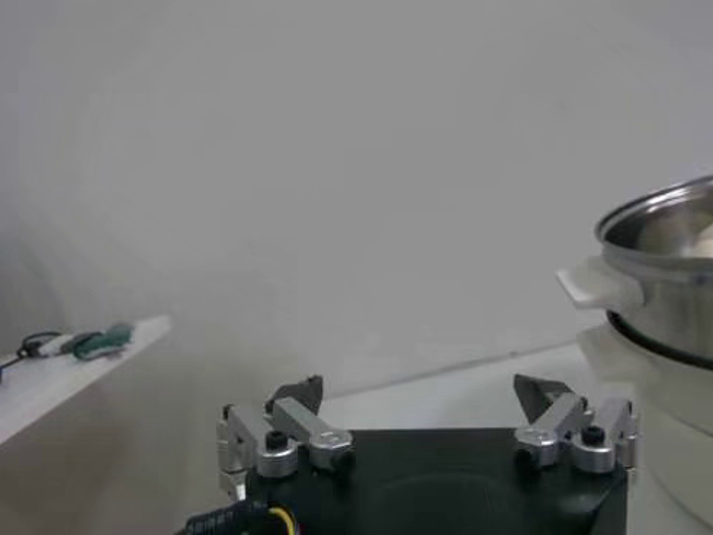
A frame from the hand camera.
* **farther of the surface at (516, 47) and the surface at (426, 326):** the surface at (426, 326)
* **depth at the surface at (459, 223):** 650 mm
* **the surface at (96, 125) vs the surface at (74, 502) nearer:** the surface at (96, 125)
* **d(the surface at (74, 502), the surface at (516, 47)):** 985 mm
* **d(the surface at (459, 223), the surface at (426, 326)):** 158 mm
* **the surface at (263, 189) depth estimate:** 664 mm
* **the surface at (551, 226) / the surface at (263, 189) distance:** 397 mm
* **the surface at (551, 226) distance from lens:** 639 mm
